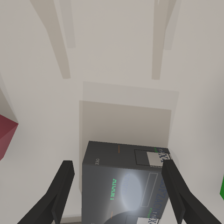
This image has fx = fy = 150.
How far from point x=222, y=149 is the box at x=123, y=183, in cm? Number only.
=> 11.1
How far is the box at x=123, y=183 from where the picture was taken, in cm? Number only.
=> 13.6
Let me know the depth of point x=166, y=191. In cm, please. Number only.
=> 13.9
What is the depth value of point x=162, y=45, in cm? Number only.
=> 11.7
What's the camera's distance to point x=132, y=107, in cm? Number only.
=> 14.1
Point x=222, y=149 is how far from the camera, in cm? Number only.
=> 15.6
